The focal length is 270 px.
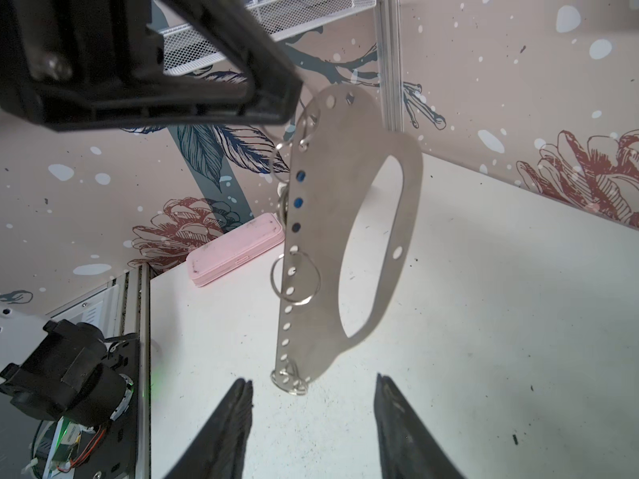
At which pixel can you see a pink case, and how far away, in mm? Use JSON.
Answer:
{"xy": [235, 252], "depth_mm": 530}

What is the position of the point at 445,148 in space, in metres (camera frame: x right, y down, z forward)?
(0.310, -0.212, 0.672)

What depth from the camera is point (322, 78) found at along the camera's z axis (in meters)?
0.635

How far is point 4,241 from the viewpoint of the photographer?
48.9 cm

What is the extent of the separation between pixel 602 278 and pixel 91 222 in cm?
86.1

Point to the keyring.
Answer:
(319, 281)

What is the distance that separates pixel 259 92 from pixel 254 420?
0.358 metres

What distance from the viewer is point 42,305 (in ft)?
1.858

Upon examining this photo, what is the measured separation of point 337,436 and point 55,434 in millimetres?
399

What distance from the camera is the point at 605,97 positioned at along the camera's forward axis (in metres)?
0.398

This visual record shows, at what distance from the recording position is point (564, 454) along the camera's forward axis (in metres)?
0.253

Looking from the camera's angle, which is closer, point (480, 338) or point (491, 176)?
point (480, 338)

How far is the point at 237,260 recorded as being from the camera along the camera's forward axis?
53.1cm

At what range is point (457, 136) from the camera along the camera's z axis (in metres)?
0.632

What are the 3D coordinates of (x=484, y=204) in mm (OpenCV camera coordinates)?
(306, -62, 507)

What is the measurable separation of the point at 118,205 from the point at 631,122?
2.886ft

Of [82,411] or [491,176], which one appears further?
[491,176]

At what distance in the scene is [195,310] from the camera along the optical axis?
482mm

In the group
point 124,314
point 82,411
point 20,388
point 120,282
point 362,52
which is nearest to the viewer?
point 20,388
